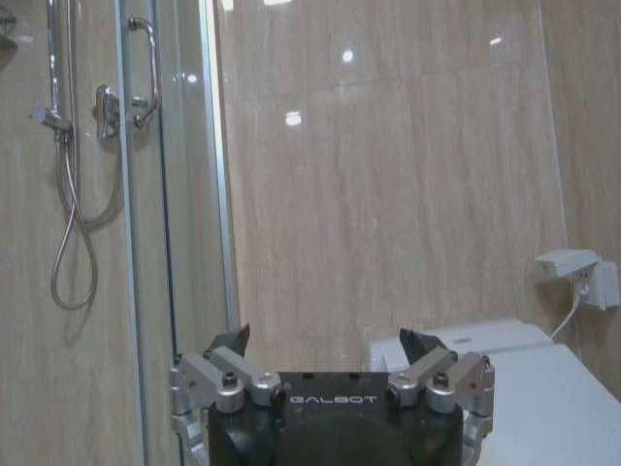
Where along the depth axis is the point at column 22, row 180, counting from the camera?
The distance between the lens and the point at column 22, row 180 is 892 millimetres.

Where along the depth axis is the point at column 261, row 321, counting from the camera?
The distance between the lens and the point at column 261, row 321 is 819 millimetres.

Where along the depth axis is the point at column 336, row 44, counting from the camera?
The distance between the lens and the point at column 336, row 44 is 896 millimetres.

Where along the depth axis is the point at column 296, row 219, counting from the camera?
The distance between the lens and the point at column 296, row 219 is 860 millimetres.

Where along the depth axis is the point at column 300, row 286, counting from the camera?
The distance between the lens and the point at column 300, row 286 is 836 millimetres.

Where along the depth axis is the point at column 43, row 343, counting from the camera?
The distance between the lens and the point at column 43, row 343 is 878 millimetres.

